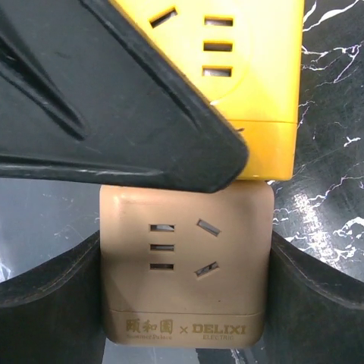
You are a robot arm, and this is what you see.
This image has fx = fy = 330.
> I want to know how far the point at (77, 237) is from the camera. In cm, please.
53.8
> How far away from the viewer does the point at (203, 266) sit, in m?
0.103
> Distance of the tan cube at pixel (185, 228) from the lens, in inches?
4.0
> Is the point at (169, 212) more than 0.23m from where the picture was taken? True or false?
false
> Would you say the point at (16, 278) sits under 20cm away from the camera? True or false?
true
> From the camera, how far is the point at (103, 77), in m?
0.067
